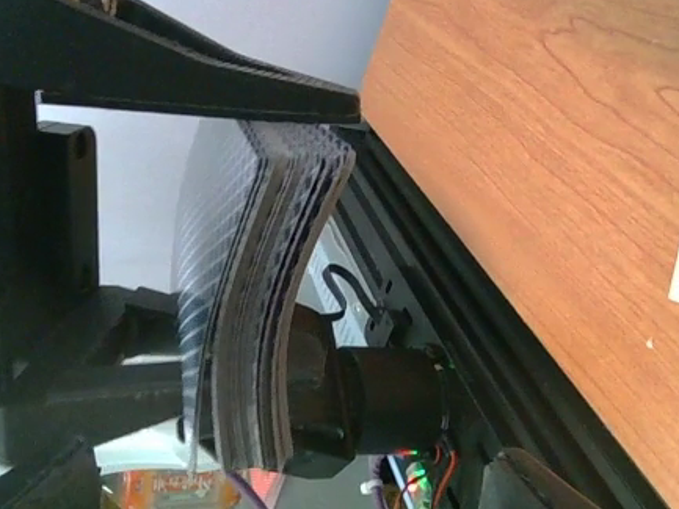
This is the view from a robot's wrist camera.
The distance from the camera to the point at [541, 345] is 0.310 m.
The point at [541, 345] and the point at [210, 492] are 0.542 m apart.
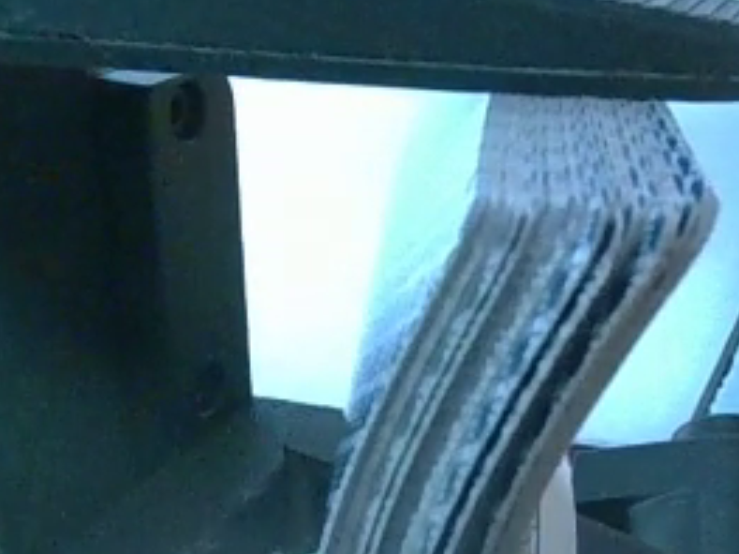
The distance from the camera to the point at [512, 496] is 0.065 m.
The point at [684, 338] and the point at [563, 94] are 0.567 m apart.
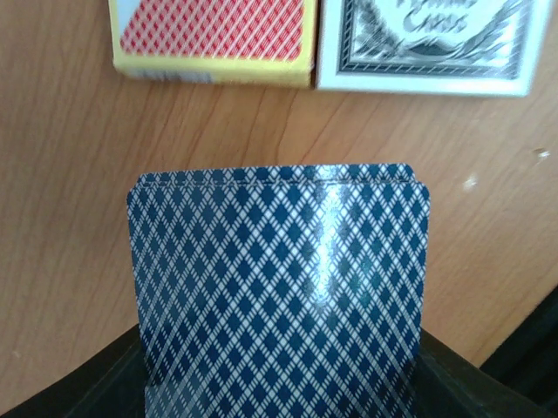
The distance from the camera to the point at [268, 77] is 0.109 m.
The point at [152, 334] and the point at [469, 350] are 0.146 m apart.
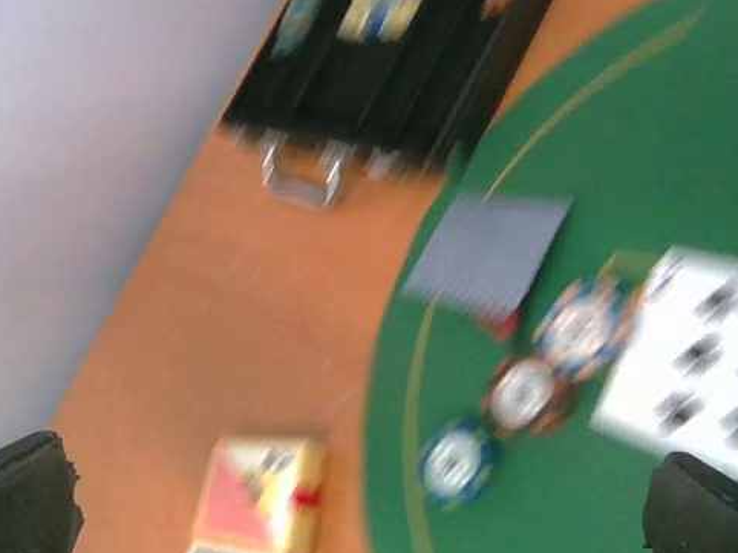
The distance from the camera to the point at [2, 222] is 0.601 m.
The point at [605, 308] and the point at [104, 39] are 0.578 m apart.
